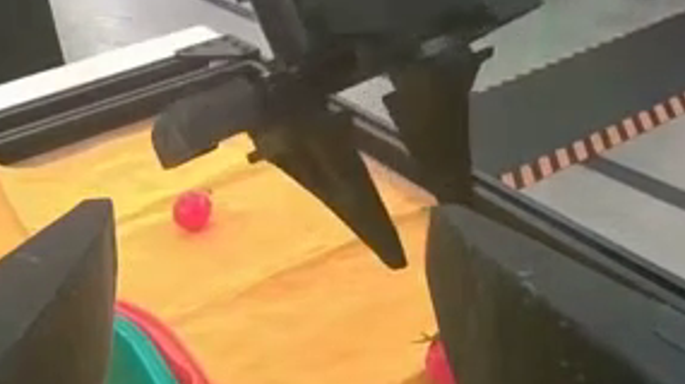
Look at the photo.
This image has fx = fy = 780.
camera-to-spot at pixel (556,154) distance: 2.1 meters.
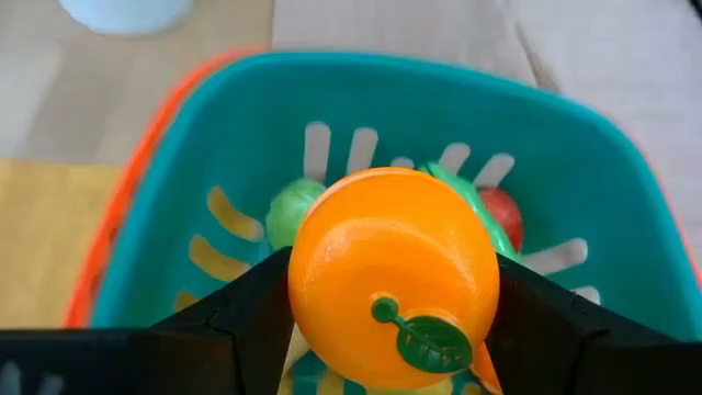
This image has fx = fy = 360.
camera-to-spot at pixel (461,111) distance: 0.2 meters.
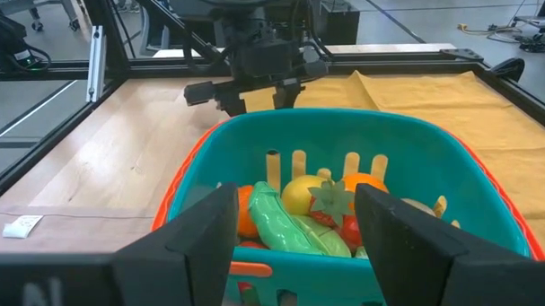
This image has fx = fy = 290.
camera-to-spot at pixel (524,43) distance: 2.9 meters.
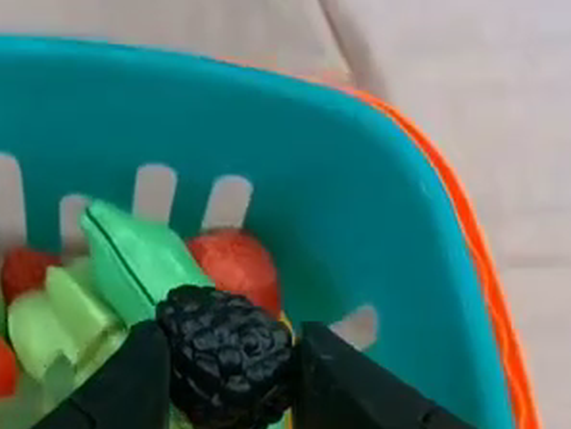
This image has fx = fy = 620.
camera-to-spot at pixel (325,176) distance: 0.2 meters.
